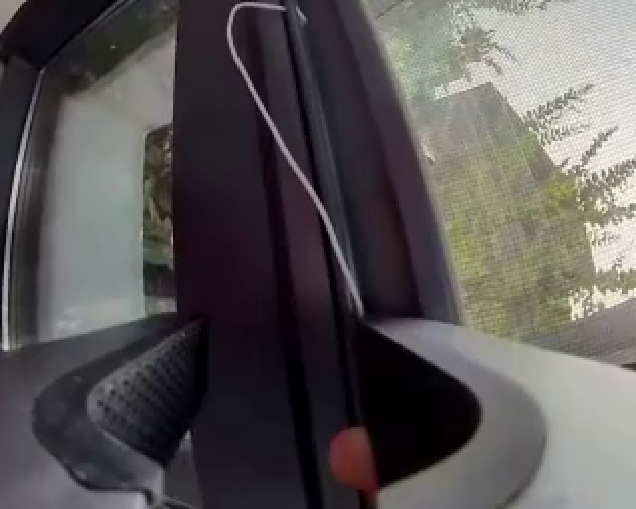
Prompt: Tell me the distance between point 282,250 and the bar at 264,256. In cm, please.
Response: 0.9 cm.

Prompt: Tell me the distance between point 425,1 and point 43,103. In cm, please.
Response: 80.7 cm.

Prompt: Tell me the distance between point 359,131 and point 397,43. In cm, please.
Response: 50.4 cm.

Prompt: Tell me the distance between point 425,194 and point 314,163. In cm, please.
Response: 4.1 cm.

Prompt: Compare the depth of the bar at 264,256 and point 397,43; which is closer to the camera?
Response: The bar at 264,256.

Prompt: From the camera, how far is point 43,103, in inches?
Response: 17.5 in.

